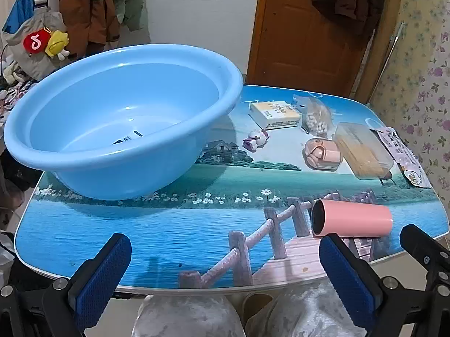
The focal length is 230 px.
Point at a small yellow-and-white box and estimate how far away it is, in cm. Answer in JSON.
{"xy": [277, 114], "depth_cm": 30.3}
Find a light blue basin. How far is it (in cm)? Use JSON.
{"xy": [157, 96], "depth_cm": 30.4}
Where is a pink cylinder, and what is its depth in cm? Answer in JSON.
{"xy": [348, 219], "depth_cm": 18.0}
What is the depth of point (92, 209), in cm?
19.5
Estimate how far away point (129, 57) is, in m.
0.280
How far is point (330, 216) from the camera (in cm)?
17.9
